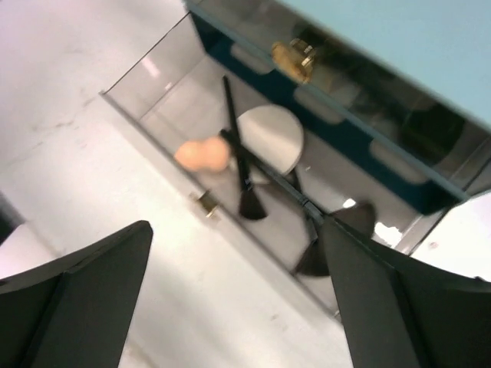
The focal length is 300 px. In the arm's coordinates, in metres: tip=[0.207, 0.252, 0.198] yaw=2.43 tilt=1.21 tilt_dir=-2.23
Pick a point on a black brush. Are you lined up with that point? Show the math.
Black brush: pixel (251, 208)
Where the gripper would land, going straight down: (268, 260)
Error right in the image ≈ -0.014 m
Error up in the image ≈ 0.050 m
Image right, in the arm's axes = (cos(yaw), sin(yaw)) = (cos(2.43), sin(2.43)) = (-0.757, 0.653)
Image up, in the arm's axes = (-sin(yaw), cos(yaw)) = (-0.653, -0.757)
Move = error right × image right + error up × image up = -0.014 × (-0.757, 0.653) + 0.050 × (-0.653, -0.757) = (-0.022, -0.047) m
Goal = tip + move = (0.207, 0.252) + (-0.022, -0.047) = (0.185, 0.205) m
Length of the move = √((-0.022)² + (-0.047)²) = 0.052 m
Lined up (within 0.02 m)? 0.052 ≥ 0.02, so no
